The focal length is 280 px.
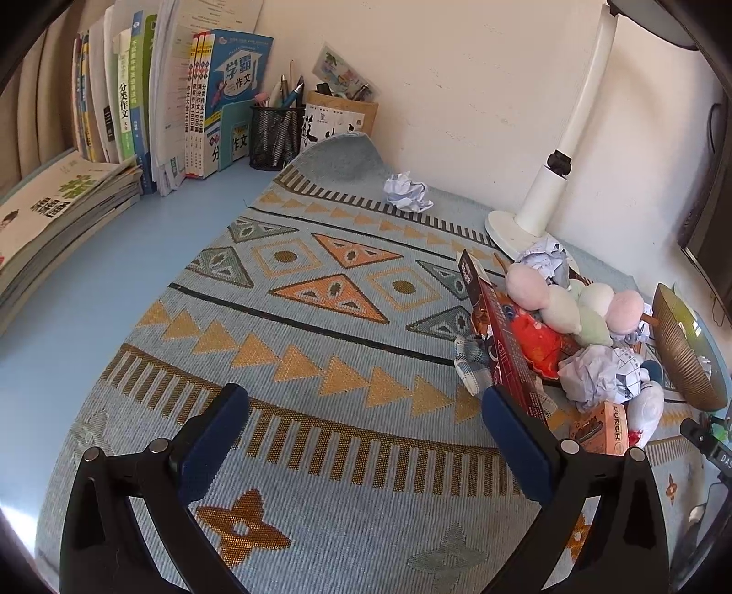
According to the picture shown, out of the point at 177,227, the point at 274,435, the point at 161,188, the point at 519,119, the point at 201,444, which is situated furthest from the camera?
the point at 519,119

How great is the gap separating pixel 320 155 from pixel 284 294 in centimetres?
21.0

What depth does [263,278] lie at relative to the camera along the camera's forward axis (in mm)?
203

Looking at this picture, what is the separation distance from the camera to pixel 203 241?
0.730 ft

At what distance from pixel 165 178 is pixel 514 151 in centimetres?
49.2

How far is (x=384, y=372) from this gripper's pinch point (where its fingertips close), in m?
0.04

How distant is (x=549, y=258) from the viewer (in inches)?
8.49

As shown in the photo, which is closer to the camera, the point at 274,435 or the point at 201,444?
the point at 201,444

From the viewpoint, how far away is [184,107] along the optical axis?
0.23 meters

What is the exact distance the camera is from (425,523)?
0.11 metres

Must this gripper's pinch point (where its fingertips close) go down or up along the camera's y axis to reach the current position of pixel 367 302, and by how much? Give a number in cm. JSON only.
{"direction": "up", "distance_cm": 3.7}

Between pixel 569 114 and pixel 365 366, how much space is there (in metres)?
0.47

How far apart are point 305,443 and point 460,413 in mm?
93

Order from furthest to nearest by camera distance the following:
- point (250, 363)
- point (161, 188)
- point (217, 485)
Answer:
1. point (161, 188)
2. point (250, 363)
3. point (217, 485)

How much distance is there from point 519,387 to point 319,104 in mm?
357

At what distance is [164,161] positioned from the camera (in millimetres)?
242

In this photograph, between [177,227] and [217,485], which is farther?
[177,227]

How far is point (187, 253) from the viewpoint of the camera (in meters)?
0.21

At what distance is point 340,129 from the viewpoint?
0.30 meters

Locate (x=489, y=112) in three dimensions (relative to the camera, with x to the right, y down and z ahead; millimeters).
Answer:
(186, -284, 312)

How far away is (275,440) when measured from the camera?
124 millimetres

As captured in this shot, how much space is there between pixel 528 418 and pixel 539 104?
0.45 meters

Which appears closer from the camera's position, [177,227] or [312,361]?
[312,361]

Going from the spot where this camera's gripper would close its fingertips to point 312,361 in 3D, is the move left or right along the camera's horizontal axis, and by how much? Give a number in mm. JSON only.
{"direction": "left", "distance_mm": 30}

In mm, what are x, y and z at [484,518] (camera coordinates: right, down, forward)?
(65, 115, 108)

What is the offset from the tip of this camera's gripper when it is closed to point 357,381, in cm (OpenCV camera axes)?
(-0.3, 0.9, 2.9)

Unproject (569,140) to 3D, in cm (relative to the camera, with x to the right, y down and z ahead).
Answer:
(27.6, -22.0, 25.2)
